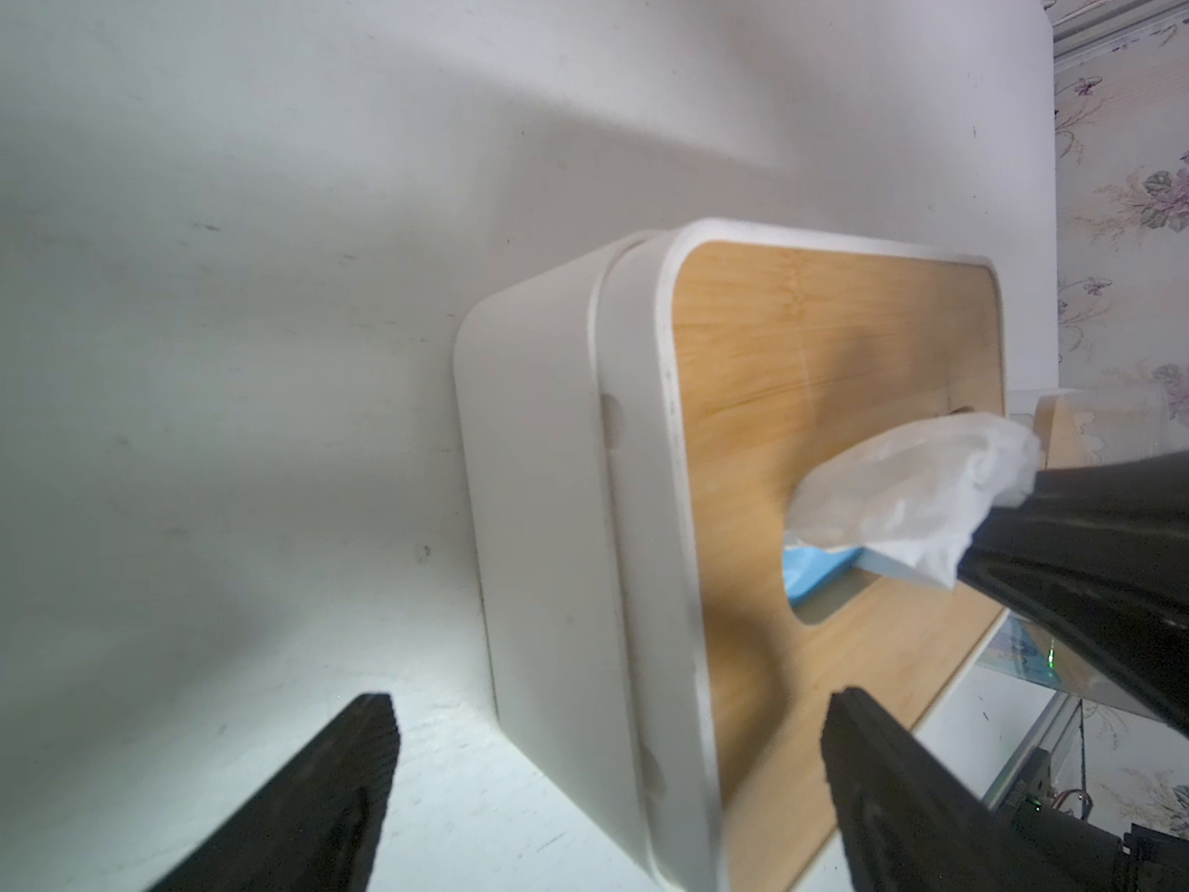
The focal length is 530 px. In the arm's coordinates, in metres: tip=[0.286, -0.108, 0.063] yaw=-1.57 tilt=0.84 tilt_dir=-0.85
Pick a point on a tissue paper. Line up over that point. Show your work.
Tissue paper: at (901, 497)
Spot straight below the gripper: (614, 714)
Error right in the image ~ 0.047 m
Error up in the image ~ 0.036 m
Image right, in the arm's axes = (cos(yaw), sin(yaw)) = (cos(-1.57), sin(-1.57)) = (0.001, -1.000)
Image up, in the arm's axes = (-sin(yaw), cos(yaw)) = (1.000, 0.001)
Move = error right * image right + error up * image up = 0.047 * (0.001, -1.000) + 0.036 * (1.000, 0.001) = (0.036, -0.047) m
Target = tip + move = (0.286, -0.108) + (0.036, -0.047) = (0.322, -0.155) m
Length of the move = sqrt(0.036**2 + (-0.047)**2) = 0.059 m
Lined up already (within 0.02 m)? 0.059 >= 0.02, so no
